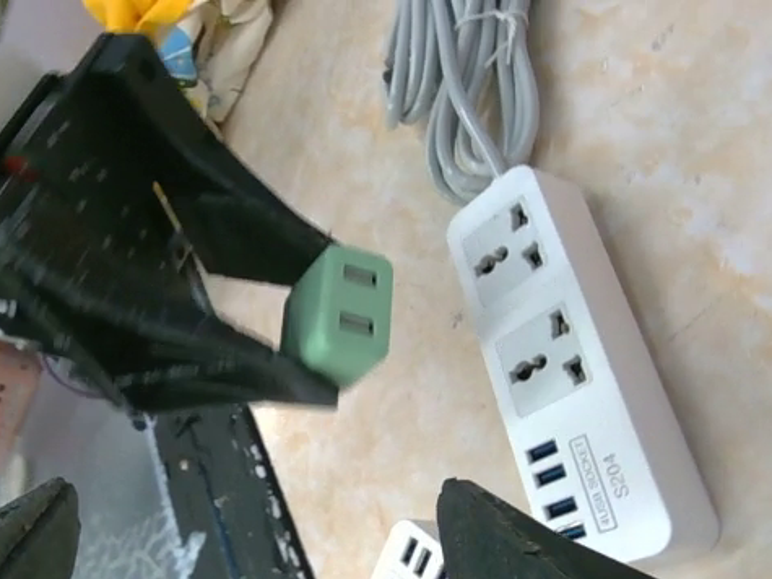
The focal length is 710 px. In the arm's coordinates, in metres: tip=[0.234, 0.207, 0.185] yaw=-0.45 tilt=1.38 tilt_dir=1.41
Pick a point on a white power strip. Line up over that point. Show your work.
White power strip: pixel (603, 459)
Where the gripper would land: (678, 555)
Gap right in the picture ≈ -0.004 m
Gap up in the picture ≈ 0.030 m
Picture right, in the arm's axes = (cos(yaw), sin(yaw)) = (cos(-0.45), sin(-0.45)) = (0.900, -0.435)
Picture up, in the arm's axes = (-sin(yaw), cos(yaw)) = (0.435, 0.900)
Move = gap right * picture right + gap up * picture up = -0.004 * (0.900, -0.435) + 0.030 * (0.435, 0.900) = (0.009, 0.029) m
Target = tip + move = (0.234, 0.207) + (0.009, 0.029) = (0.243, 0.236) m
Distance to move = sqrt(0.009^2 + 0.029^2) = 0.030 m
Already lined up (within 0.02 m)? 0.030 >= 0.02, so no
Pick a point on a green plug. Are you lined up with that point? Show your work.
Green plug: pixel (335, 329)
Where the gripper would land: (678, 555)
Gap right in the picture ≈ -0.035 m
Gap up in the picture ≈ 0.066 m
Picture right, in the arm's axes = (cos(yaw), sin(yaw)) = (cos(-0.45), sin(-0.45)) = (0.900, -0.435)
Picture up, in the arm's axes = (-sin(yaw), cos(yaw)) = (0.435, 0.900)
Move = gap right * picture right + gap up * picture up = -0.035 * (0.900, -0.435) + 0.066 * (0.435, 0.900) = (-0.003, 0.075) m
Target = tip + move = (0.234, 0.207) + (-0.003, 0.075) = (0.231, 0.282) m
Distance to move = sqrt((-0.003)^2 + 0.075^2) = 0.075 m
Lined up (within 0.02 m)? 0.075 >= 0.02, so no
